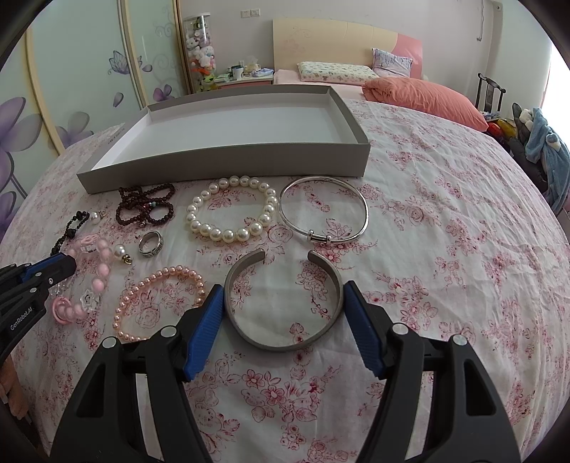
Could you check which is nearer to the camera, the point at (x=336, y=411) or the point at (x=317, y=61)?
the point at (x=336, y=411)
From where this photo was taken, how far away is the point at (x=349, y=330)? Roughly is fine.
11 cm
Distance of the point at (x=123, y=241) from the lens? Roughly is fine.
15 cm
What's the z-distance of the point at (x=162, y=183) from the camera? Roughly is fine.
19 cm
